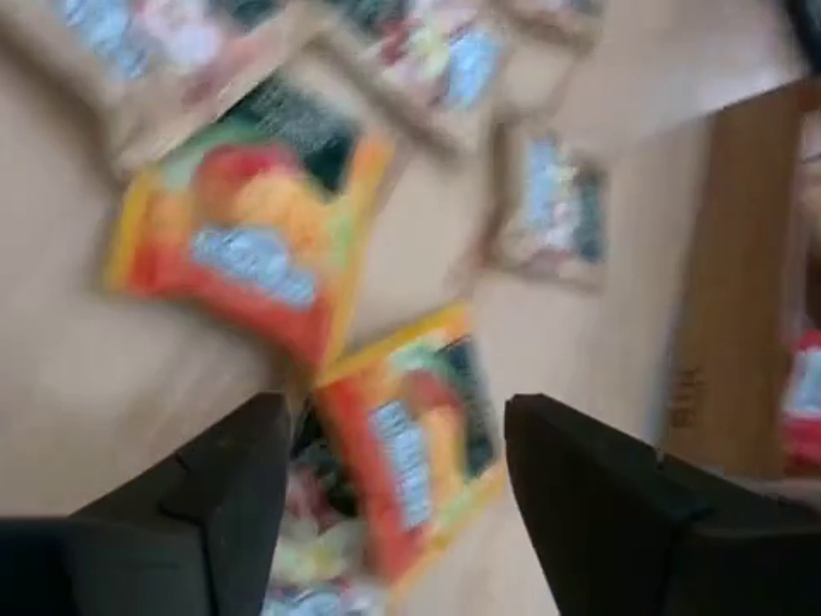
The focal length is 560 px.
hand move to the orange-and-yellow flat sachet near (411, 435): 0.8 centimeters to the right / 2.9 centimeters down / 3.4 centimeters forward.
